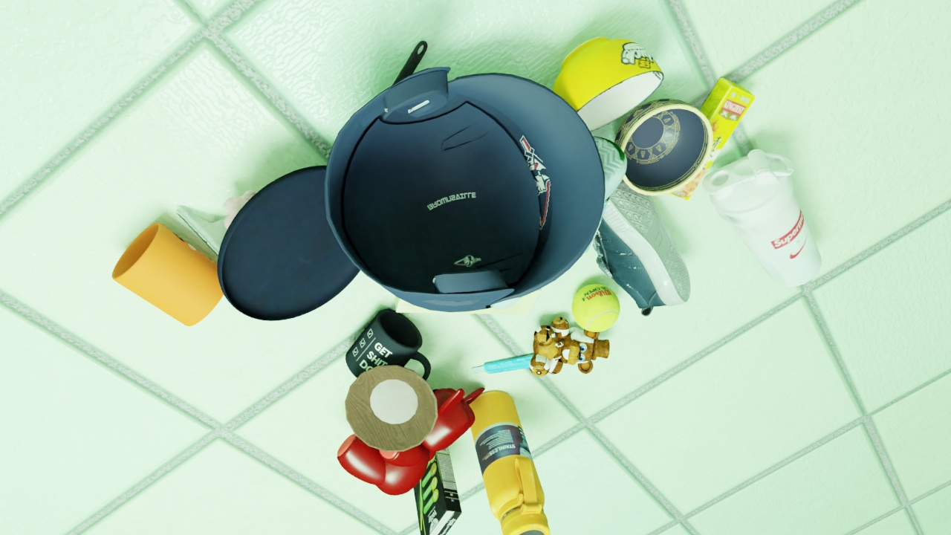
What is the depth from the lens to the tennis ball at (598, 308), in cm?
93.0
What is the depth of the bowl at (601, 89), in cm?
72.6
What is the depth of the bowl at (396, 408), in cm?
86.4
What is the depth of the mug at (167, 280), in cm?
77.6
